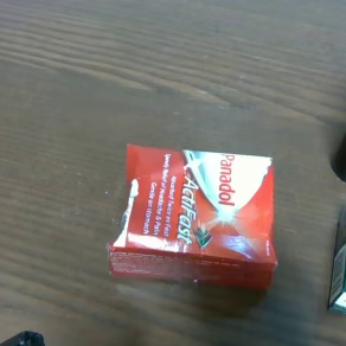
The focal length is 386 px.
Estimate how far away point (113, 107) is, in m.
0.28
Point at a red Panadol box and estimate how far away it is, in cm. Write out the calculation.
Position in the image: (195, 216)
Edges: (124, 209), (273, 223)
Span in pixels = sqrt((273 - 124)**2 + (223 - 209)**2) = 150 px
Actual span ~ 7.7 cm
Distance = focal length * actual span / span in pixels = 386 * 7.7 / 150 = 19.8 cm
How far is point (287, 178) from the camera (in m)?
0.26
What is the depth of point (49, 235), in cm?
21.9
